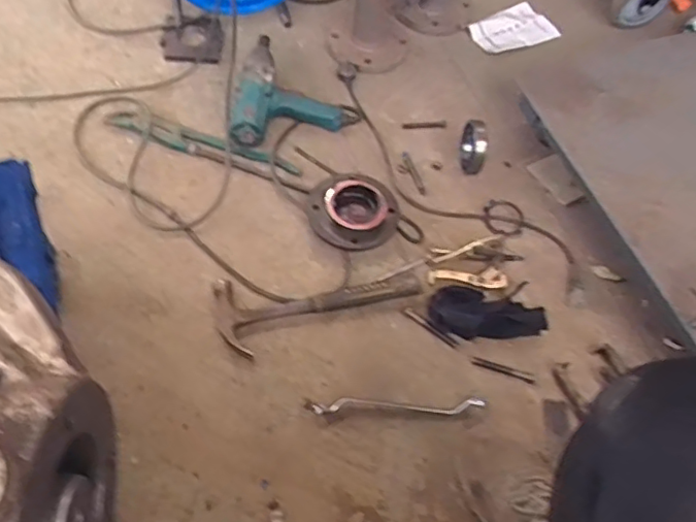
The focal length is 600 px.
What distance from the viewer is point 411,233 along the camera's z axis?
3.373ft

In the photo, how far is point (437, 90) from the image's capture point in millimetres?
1217

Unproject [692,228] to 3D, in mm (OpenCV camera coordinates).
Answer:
(549, -52, 997)

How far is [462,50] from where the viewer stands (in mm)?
1303

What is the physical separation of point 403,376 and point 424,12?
80.9cm

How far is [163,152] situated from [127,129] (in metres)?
0.08

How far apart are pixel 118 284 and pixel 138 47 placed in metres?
0.55

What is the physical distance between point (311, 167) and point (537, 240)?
415 millimetres

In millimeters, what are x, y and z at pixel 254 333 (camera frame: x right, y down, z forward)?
(-143, 110, 899)

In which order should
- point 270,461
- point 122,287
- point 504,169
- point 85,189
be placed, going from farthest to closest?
point 504,169 → point 85,189 → point 122,287 → point 270,461

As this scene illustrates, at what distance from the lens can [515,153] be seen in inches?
45.14

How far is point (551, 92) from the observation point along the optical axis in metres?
1.08

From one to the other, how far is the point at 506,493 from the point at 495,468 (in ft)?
0.12

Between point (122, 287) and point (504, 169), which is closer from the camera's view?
point (122, 287)

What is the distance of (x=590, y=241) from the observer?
40.80 inches

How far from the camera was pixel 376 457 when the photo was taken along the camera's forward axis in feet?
2.71

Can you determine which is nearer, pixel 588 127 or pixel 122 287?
pixel 122 287

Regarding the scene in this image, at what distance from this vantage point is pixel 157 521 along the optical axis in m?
0.76

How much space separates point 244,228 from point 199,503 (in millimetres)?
441

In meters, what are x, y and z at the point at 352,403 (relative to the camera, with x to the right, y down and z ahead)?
(0.005, 0.205, 0.862)

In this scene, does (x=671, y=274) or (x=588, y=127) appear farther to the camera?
(x=588, y=127)

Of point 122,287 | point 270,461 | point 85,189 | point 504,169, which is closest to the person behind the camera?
point 270,461

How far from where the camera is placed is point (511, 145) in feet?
3.76
